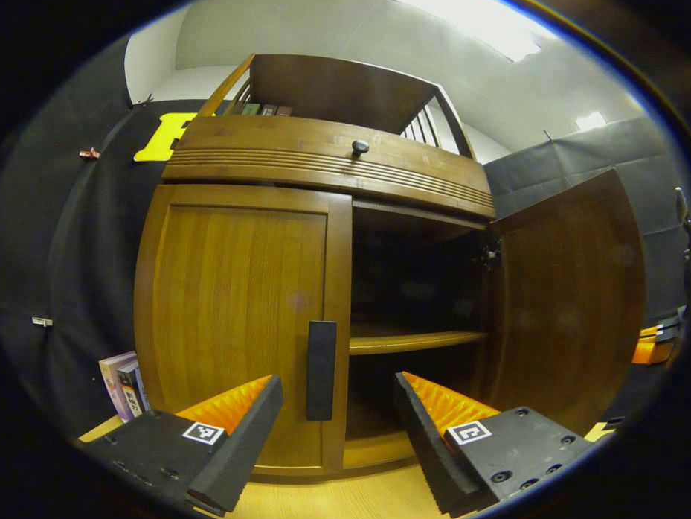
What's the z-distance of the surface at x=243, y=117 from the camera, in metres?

It's roughly 0.305 m from the lens.

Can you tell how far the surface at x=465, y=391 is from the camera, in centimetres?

Its depth is about 38.3 cm.

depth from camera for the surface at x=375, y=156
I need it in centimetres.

About 34.2 cm from the camera.

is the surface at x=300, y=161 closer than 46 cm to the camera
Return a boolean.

true

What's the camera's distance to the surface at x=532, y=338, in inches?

The depth is 10.7 in.

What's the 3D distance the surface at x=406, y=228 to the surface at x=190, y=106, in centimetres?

Just about 113.1 cm.

